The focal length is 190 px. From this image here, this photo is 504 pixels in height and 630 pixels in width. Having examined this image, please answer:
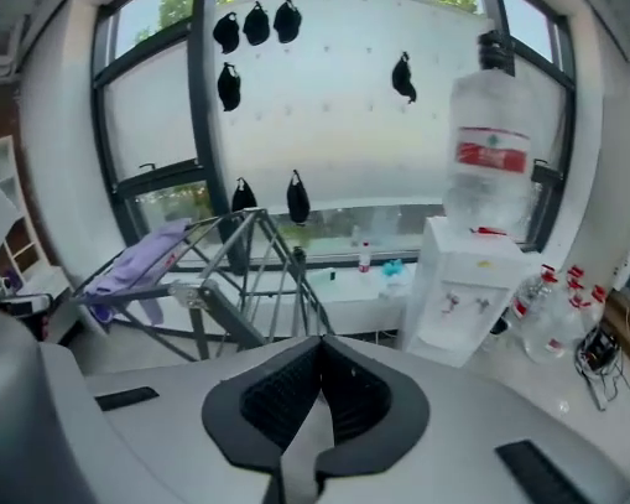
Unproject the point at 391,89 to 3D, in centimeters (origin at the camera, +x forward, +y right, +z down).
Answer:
(70.9, 37.8, -81.4)

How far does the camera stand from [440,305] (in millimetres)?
560

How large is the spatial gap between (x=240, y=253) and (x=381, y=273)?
89.3cm

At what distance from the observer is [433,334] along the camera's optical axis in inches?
24.22

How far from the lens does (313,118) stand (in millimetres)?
812

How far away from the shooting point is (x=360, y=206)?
3.434ft

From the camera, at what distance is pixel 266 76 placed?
69.8 centimetres

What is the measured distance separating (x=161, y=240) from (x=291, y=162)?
0.71 metres

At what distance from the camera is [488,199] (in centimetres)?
36.8

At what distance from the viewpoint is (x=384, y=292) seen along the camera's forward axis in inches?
36.56

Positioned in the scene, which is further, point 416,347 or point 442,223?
point 416,347

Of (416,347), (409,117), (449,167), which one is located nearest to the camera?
(449,167)

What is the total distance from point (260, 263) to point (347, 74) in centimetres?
118.6

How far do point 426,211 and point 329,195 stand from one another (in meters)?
0.62

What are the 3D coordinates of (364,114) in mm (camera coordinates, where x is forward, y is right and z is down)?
(789, 244, -691)

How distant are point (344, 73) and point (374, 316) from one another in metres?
1.28

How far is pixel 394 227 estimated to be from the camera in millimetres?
1124

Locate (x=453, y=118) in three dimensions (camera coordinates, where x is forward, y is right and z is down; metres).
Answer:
(0.377, 0.389, -0.377)

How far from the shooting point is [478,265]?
1.371 feet

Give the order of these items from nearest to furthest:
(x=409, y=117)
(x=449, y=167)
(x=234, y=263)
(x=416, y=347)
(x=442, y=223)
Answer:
(x=449, y=167), (x=442, y=223), (x=416, y=347), (x=409, y=117), (x=234, y=263)

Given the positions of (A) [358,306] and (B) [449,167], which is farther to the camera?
(A) [358,306]

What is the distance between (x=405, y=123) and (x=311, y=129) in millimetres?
495

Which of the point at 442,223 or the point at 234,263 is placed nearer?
the point at 442,223
